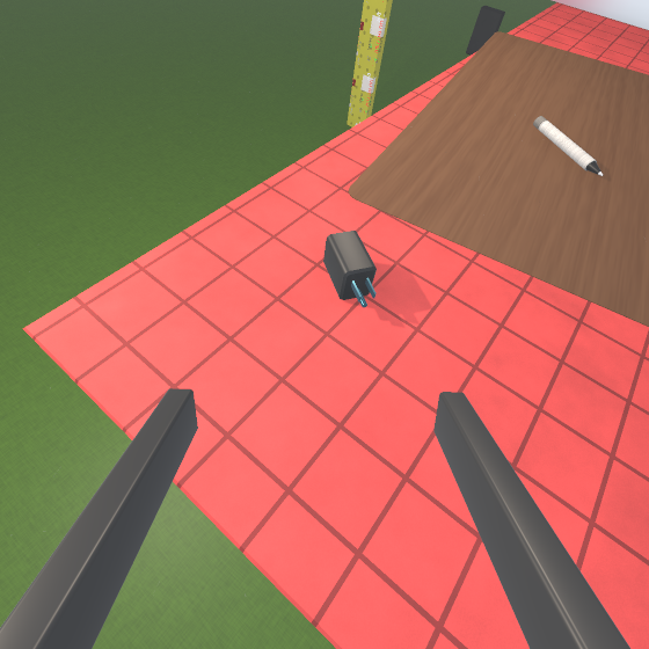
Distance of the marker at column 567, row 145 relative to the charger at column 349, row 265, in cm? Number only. 40.1
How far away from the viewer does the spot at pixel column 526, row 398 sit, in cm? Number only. 28.4
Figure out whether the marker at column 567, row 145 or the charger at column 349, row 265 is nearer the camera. charger
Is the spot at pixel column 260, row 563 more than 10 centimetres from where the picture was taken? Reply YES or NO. YES
